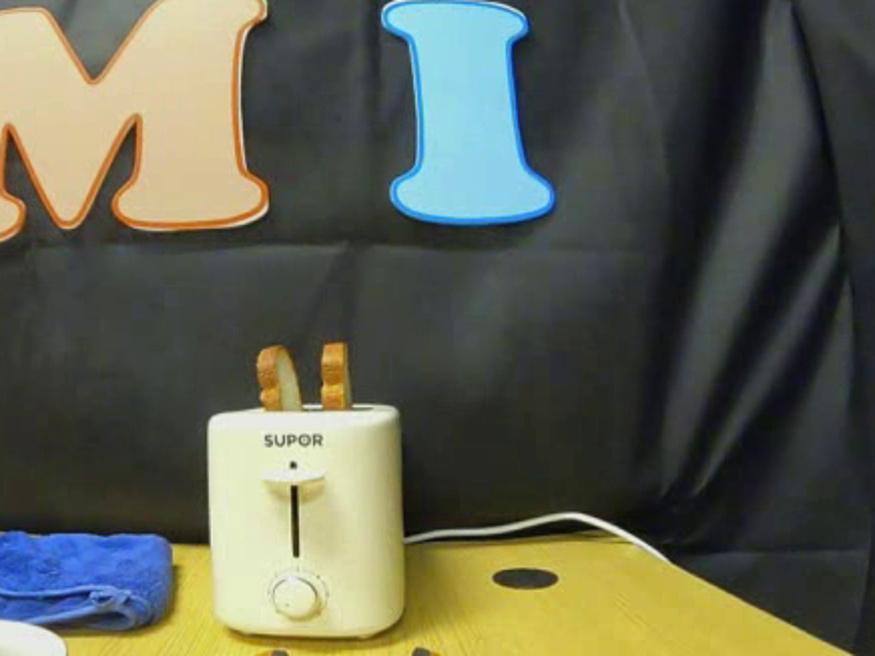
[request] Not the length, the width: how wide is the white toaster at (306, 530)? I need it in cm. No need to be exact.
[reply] about 12cm
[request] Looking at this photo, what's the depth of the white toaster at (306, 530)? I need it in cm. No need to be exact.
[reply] about 38cm
